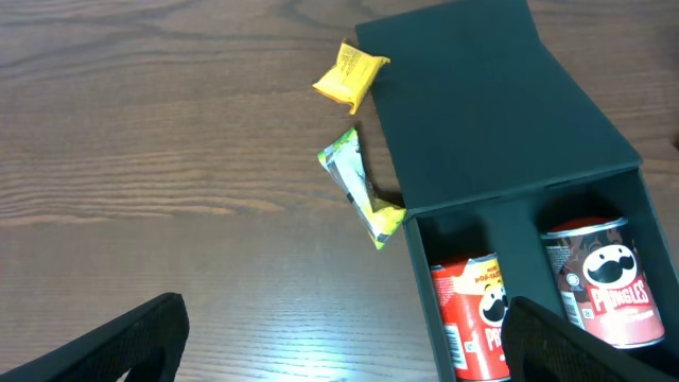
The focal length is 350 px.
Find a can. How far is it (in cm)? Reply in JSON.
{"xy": [599, 276], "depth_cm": 28.8}
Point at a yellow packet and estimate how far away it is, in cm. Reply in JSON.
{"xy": [345, 83], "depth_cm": 37.9}
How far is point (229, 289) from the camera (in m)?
0.384
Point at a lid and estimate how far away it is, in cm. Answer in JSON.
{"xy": [495, 127], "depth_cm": 33.0}
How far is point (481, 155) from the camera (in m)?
0.315
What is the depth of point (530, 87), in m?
0.351
